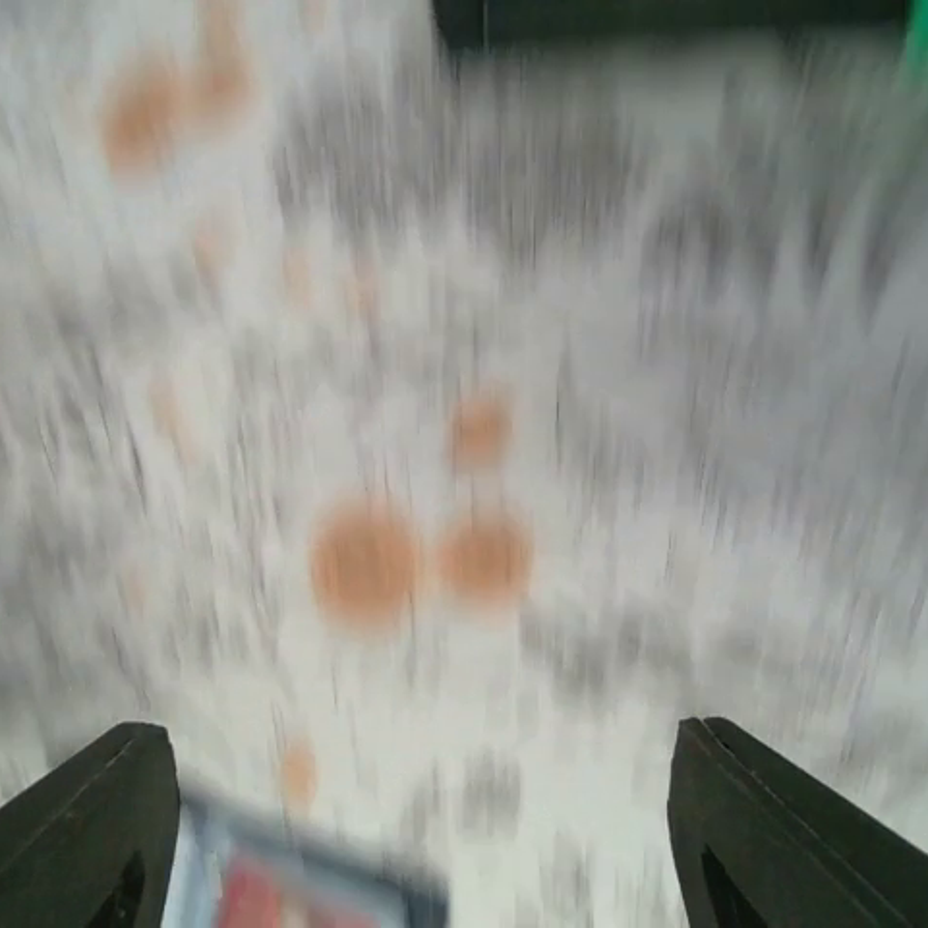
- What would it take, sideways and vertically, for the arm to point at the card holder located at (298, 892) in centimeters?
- Adjust 4.0 cm to the left and 14.9 cm down.
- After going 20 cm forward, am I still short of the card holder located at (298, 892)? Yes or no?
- no
